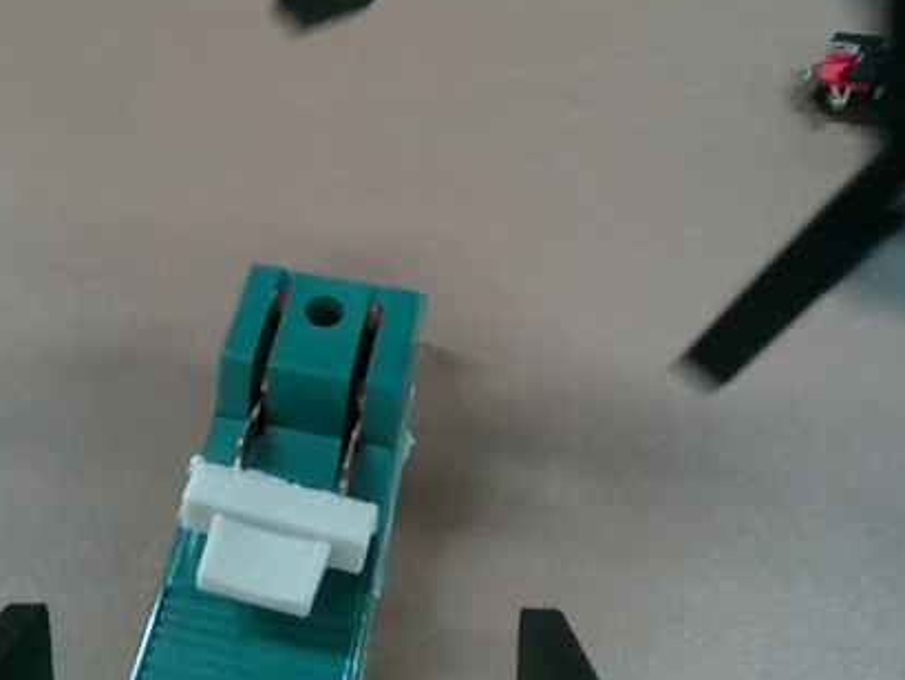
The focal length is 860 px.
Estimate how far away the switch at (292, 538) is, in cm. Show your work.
Real span ≈ 4.3 cm
Edges: (177, 516), (385, 557)
Apparent span = sqrt((385 - 177)^2 + (557 - 516)^2) = 212 px
Distance = focal length * real span / apparent span = 860 * 4.3 / 212 = 17.4 cm
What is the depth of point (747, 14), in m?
0.34
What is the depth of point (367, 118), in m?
0.30
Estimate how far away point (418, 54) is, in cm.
32.2
